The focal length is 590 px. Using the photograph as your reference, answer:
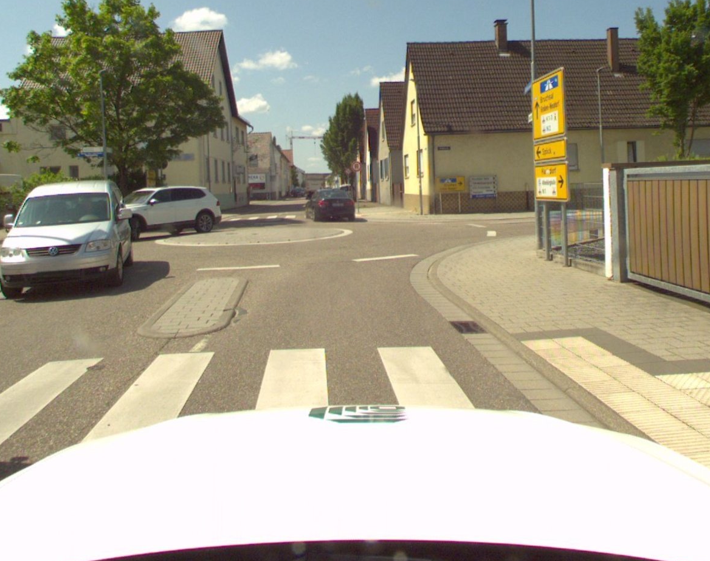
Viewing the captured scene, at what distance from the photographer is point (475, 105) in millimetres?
27794

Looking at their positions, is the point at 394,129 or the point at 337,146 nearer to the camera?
the point at 394,129

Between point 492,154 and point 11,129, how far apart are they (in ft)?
105

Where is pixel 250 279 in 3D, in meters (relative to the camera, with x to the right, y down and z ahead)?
(-1.72, -0.05, 9.75)

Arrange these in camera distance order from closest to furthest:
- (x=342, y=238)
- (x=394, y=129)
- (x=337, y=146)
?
(x=342, y=238)
(x=394, y=129)
(x=337, y=146)

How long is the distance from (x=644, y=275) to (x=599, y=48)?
88.2ft

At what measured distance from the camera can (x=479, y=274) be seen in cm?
958

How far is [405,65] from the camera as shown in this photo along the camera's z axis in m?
30.9

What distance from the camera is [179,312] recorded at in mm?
7184

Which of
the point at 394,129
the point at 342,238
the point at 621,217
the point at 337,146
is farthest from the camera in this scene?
the point at 337,146

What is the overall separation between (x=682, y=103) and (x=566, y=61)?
7.14 metres

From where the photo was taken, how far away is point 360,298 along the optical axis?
8028 millimetres

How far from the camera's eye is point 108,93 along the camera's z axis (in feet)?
82.9

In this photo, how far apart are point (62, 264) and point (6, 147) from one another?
18103 mm

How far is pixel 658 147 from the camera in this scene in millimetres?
27873

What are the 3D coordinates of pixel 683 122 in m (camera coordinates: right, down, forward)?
(14.18, -6.75, 24.85)

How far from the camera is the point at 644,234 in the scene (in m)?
7.87

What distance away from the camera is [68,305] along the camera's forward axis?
27.9 ft

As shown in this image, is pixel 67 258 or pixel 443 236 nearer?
pixel 67 258

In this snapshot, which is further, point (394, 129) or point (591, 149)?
point (394, 129)

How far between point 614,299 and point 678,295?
90 centimetres

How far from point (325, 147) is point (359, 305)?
6032cm

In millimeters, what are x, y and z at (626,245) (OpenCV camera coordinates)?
(3847, -522, 8441)
